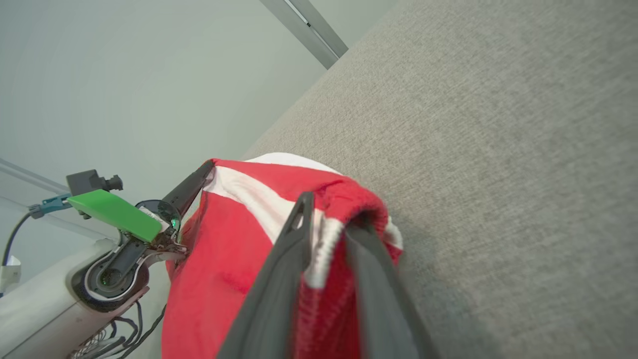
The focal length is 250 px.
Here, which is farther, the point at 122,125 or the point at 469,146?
the point at 122,125

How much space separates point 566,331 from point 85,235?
117.5 centimetres

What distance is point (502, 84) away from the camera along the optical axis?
11.2cm

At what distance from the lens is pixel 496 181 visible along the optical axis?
95 mm

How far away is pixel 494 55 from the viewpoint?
4.84 inches

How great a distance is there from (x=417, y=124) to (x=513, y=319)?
9.7cm

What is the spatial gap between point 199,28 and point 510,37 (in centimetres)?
56.0

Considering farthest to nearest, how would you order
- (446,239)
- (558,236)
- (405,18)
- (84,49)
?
(84,49)
(405,18)
(446,239)
(558,236)

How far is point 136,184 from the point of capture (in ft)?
2.629

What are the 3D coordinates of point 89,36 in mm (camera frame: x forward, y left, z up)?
(496, 488, 304)

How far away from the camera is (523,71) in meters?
0.107

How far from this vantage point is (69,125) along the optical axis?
644 mm

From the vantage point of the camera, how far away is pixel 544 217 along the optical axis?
79 millimetres

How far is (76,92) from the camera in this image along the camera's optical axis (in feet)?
1.901

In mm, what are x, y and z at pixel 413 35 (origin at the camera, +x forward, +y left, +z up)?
(188, -74, 112)

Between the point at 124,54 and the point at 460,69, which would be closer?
the point at 460,69

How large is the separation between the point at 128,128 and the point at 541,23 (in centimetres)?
82.9

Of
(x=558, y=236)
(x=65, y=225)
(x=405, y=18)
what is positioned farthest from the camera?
(x=65, y=225)

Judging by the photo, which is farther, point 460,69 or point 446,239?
point 460,69

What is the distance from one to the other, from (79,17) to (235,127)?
0.378 meters

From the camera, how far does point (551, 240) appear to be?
0.076 metres

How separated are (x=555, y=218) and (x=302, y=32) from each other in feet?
1.847

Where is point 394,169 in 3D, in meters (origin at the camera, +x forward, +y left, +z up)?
(0.134, -0.041, 0.005)
